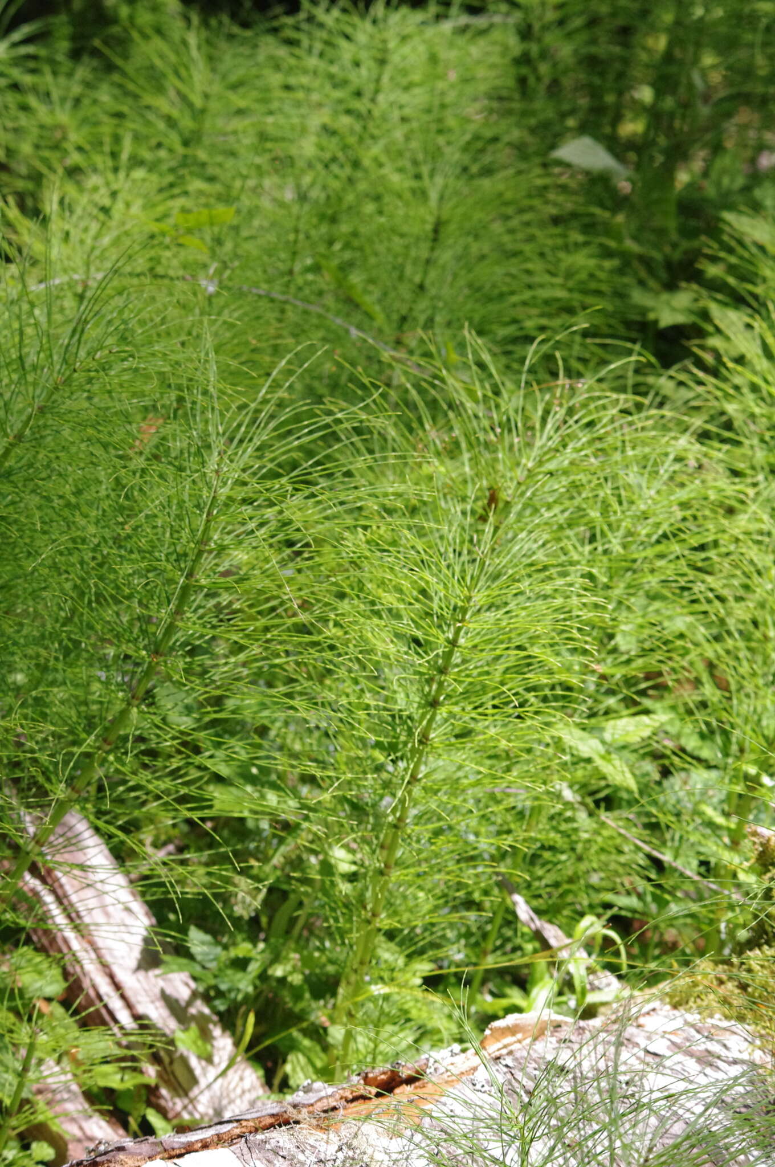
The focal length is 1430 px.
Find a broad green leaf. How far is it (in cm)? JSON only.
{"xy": [590, 156], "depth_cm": 226.5}
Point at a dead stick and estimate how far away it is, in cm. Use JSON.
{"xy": [668, 859], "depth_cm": 132.4}
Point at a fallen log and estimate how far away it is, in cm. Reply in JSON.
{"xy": [131, 975], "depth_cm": 133.4}
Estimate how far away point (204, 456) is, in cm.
114.0
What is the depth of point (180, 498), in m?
1.138
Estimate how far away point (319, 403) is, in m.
1.748
